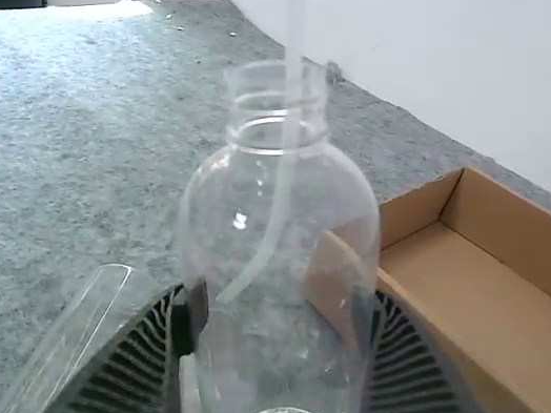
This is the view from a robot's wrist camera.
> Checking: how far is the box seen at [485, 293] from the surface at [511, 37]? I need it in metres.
0.260 meters.
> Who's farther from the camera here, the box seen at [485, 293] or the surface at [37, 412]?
The box seen at [485, 293].
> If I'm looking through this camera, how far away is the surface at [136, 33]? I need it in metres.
0.558 meters.
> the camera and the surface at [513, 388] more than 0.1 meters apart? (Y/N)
Y.
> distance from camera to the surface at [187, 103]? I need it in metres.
0.447 meters.
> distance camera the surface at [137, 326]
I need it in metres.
0.105 meters.
